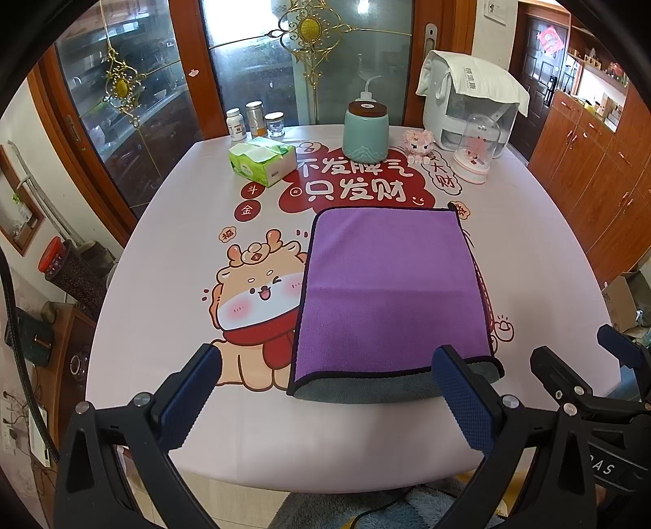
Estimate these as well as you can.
range the table located at (183, 244) to the teal canister located at (365, 130) - 45.2cm
range the pink toy located at (417, 145) to the purple towel located at (391, 289) - 38.9cm
range the green tissue box located at (263, 161) to the white appliance located at (468, 102) - 55.6cm
